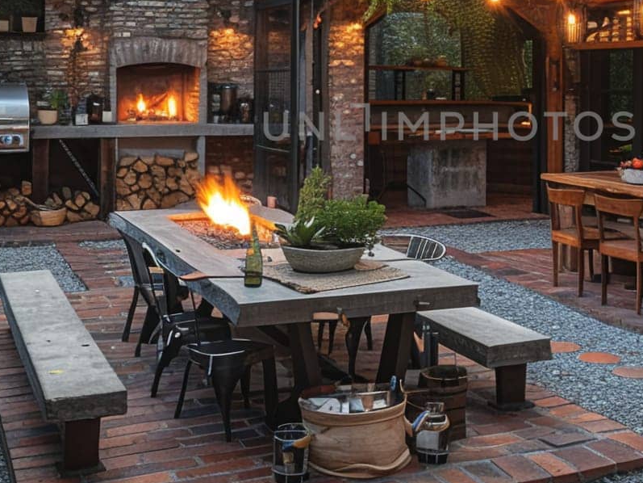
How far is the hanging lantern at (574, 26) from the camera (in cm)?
820.3
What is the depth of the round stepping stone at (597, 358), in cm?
515.2
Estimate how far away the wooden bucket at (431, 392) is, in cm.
381.6
